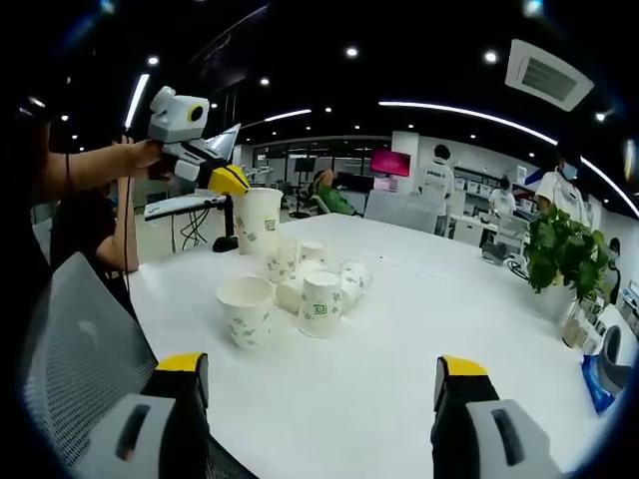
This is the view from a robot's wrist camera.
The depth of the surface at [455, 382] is 70 mm.
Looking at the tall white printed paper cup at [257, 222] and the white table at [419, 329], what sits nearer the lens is the tall white printed paper cup.
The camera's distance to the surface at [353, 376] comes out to 231 mm.
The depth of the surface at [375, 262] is 597 mm.
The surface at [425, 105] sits 2456 mm from the camera.
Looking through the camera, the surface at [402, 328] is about 325 mm away.
